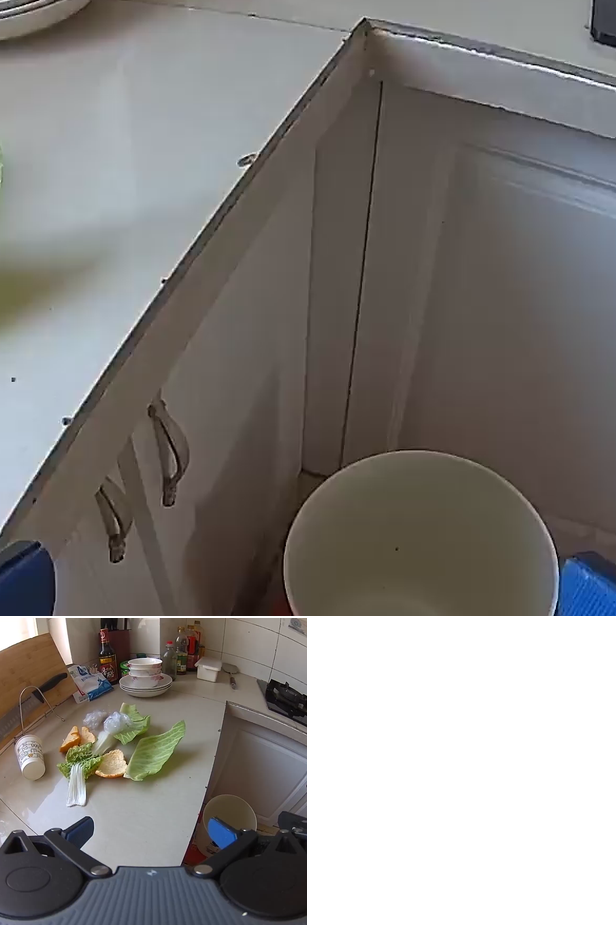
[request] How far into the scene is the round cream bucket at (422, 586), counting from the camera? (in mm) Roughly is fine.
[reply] 857 mm
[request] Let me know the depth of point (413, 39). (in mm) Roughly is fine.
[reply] 583 mm
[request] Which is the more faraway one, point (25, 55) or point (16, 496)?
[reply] point (25, 55)
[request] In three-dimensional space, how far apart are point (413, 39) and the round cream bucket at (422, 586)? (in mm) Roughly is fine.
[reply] 595 mm
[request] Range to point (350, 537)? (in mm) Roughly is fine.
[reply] 770 mm
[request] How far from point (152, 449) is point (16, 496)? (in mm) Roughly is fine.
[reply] 249 mm
